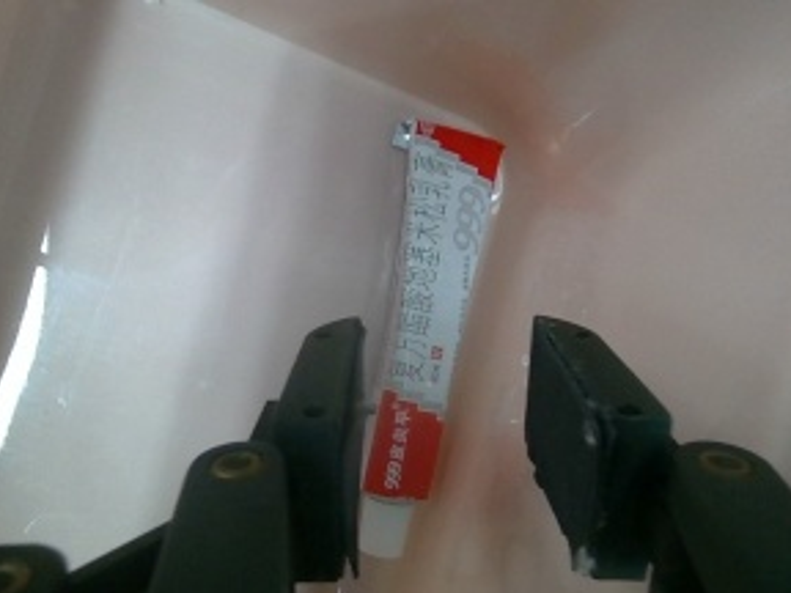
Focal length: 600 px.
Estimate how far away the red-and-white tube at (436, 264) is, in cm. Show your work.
Physical size ≈ 11.5 cm
Endpoints: (414, 504), (450, 126)
Size in pixels = √((450 - 414)² + (504 - 126)²) = 380 px
Depth = focal length · physical size / size in pixels = 600 · 11.5 / 380 = 18.2 cm
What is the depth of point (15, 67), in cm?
15.0
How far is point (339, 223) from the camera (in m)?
0.18
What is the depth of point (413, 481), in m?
0.17
